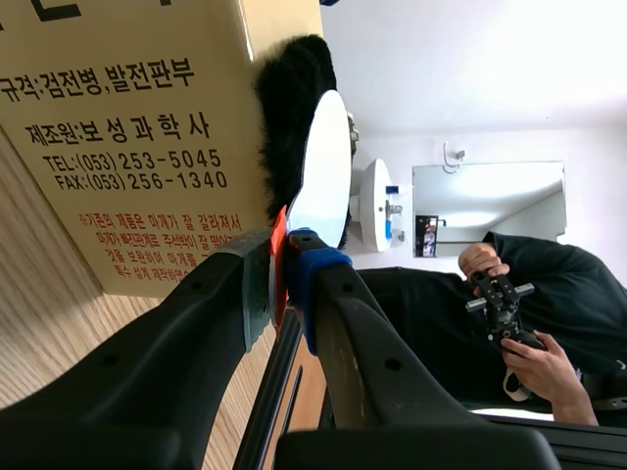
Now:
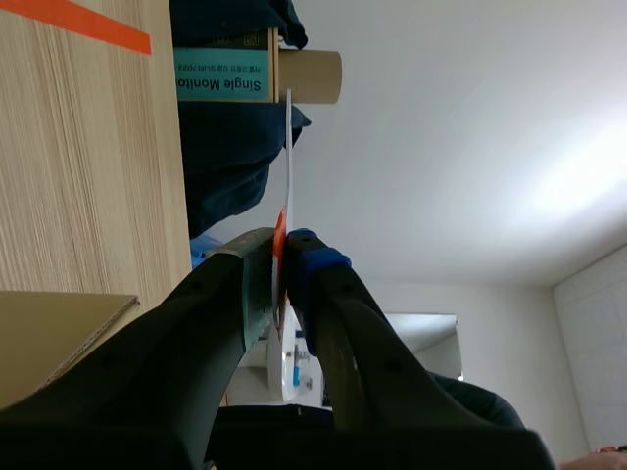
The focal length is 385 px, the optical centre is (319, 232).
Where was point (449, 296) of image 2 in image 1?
[557, 142]
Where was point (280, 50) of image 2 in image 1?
out of view
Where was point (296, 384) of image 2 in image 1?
[388, 237]
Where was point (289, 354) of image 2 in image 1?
[381, 209]
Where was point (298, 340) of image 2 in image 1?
[388, 195]
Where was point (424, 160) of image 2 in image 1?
out of view
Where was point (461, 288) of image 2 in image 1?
[573, 133]
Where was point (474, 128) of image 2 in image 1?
out of view
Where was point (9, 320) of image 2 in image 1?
out of view
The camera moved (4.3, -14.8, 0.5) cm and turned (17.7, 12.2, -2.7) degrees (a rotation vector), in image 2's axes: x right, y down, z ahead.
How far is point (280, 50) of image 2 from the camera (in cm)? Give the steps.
In image 1: out of view, so can't triangulate
Depth by eye ≈ 56.7 cm
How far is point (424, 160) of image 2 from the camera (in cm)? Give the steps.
In image 1: out of view, so can't triangulate
Depth by eye ≈ 139.7 cm
